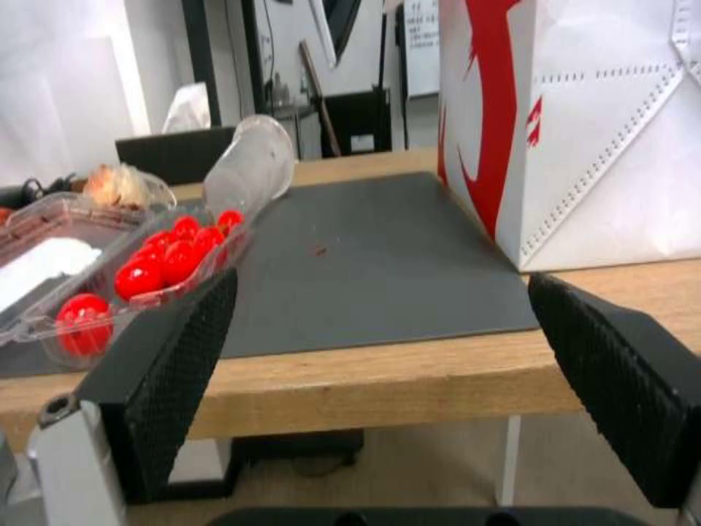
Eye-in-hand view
**How far do you reckon the surface at (525, 71) is from the surface at (270, 315) (centimetres)? Digits only.**
19.8

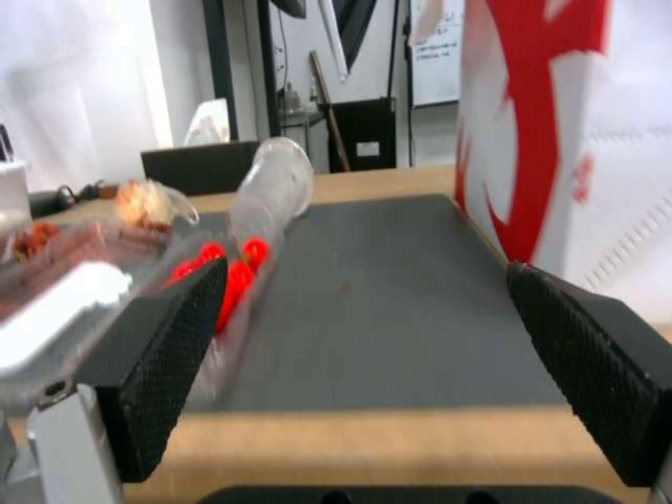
**How far do you reckon the surface at (50, 306) is from the surface at (403, 261) (centimetres)? Digits only.**
29.8

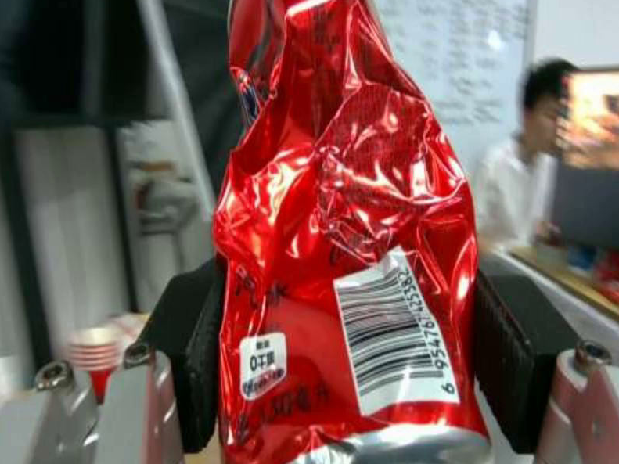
**How far do you reckon the surface at (508, 110) is from the surface at (428, 31) (centimetres)? Digits only.**
71.5

